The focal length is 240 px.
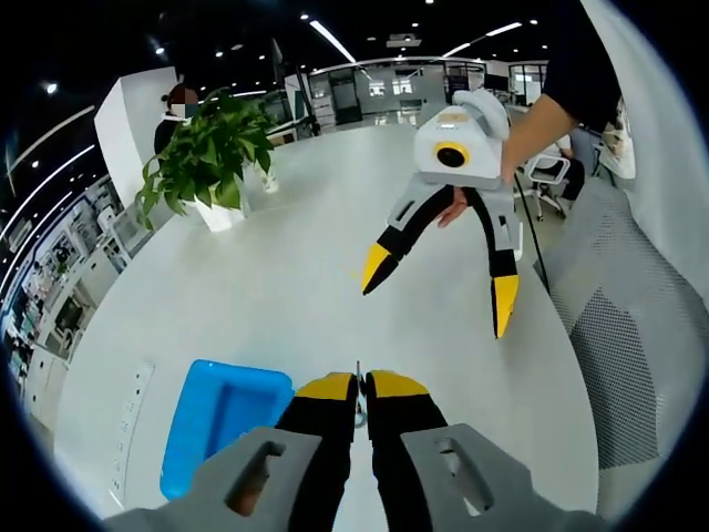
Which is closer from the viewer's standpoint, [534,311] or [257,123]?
[534,311]

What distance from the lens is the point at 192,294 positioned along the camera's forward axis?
1.164 feet

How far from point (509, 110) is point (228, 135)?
2.03 meters

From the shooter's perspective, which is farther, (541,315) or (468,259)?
(468,259)

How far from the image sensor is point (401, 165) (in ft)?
2.11

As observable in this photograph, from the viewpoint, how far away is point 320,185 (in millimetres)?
620

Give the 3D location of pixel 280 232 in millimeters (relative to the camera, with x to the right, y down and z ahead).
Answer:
(-160, -71, 454)

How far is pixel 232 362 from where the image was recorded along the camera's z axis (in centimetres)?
23.9

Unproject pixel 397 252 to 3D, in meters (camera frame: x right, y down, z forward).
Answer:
(0.035, -0.014, 0.217)

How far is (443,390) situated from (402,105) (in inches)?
247.48

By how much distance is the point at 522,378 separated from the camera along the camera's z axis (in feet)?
0.55

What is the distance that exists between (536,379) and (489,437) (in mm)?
76

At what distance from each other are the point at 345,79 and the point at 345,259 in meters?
6.19

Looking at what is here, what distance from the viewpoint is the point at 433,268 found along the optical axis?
1.000 feet

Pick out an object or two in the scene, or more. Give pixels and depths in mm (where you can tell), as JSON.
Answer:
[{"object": "container", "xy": [216, 415], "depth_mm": 182}, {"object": "potted plant", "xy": [205, 166]}]

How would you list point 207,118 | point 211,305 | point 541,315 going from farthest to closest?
1. point 207,118
2. point 211,305
3. point 541,315

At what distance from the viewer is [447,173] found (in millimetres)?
176

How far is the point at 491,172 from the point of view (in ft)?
0.51
